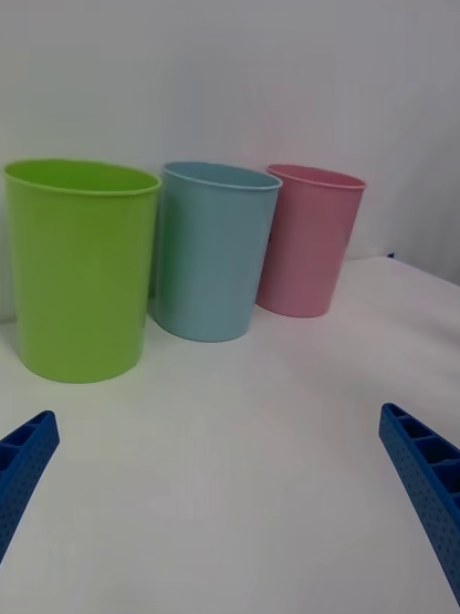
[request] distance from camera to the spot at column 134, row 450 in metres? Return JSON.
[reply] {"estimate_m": 0.40}
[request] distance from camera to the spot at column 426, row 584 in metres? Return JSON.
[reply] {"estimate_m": 0.34}
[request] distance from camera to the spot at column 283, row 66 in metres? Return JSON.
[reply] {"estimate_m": 0.65}
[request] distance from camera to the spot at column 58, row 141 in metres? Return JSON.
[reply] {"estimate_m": 0.50}
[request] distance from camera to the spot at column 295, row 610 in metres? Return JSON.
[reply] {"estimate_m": 0.30}
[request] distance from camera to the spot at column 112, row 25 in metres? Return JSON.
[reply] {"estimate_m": 0.48}
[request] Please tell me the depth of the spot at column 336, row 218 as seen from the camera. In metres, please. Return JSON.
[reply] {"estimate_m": 0.62}
